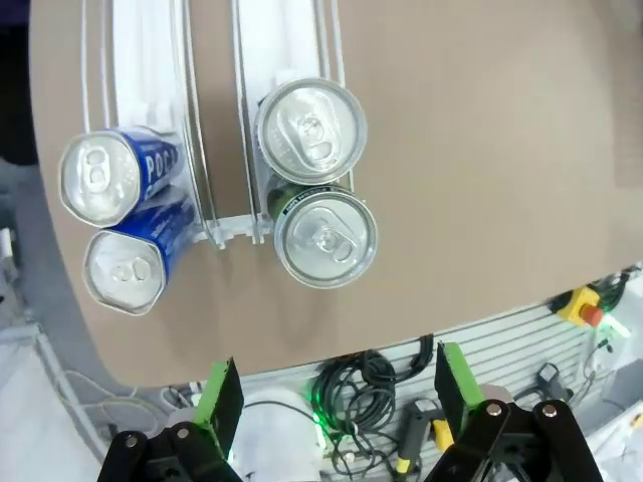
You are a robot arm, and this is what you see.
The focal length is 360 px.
(1) Which is nearer in depth, the point at x=576, y=264 or the point at x=250, y=235?
Solution: the point at x=250, y=235
(2) Compute the depth of the point at x=52, y=362 in camera coordinates. In millimetres, please.
Solution: about 1213 mm
(3) Verify: the point at x=489, y=199 has smaller depth from the camera than the point at x=341, y=281.
Solution: no
(4) Compare the point at x=308, y=25 with the point at x=216, y=327: which one is closer to the camera?
Solution: the point at x=308, y=25
(5) Tell me how far it is between the point at x=341, y=281 and the point at x=250, y=235. In millimetres, please.
Solution: about 156 mm
